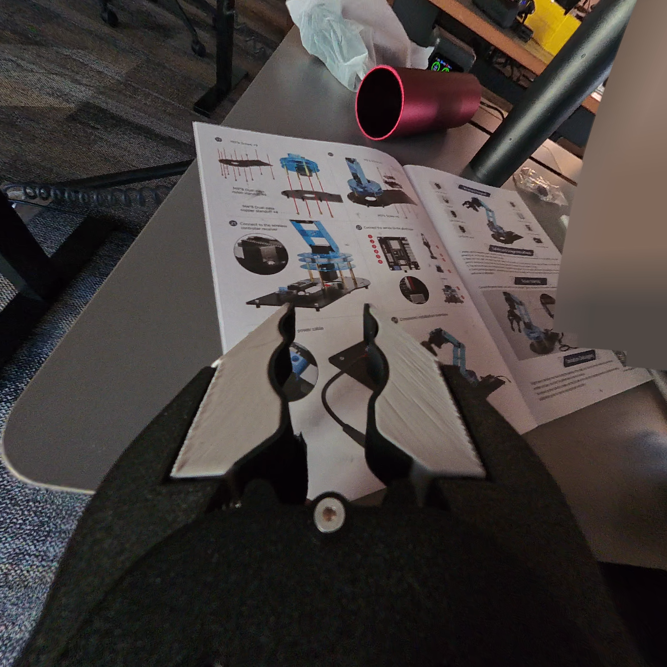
From the lens, the spot at (59,436) is about 110 millimeters away.
Looking through the camera, the spot at (59,373) is about 119 millimeters away.
The spot at (362,428) sits deeper in the scene than the spot at (95,416), by 37 millimeters.
Between the spot at (234,157) and the spot at (239,63), the lens is nearest to the spot at (234,157).
From the lens, the spot at (211,75) is about 1493 millimeters away.
